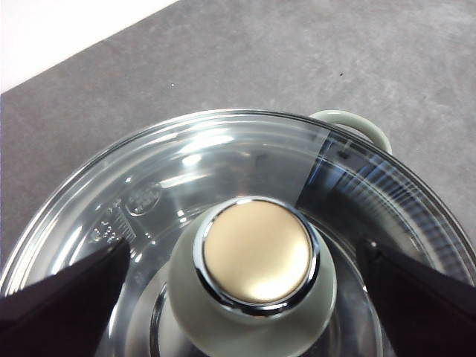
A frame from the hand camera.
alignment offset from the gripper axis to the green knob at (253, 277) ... Right 4 millimetres, down 4 millimetres.
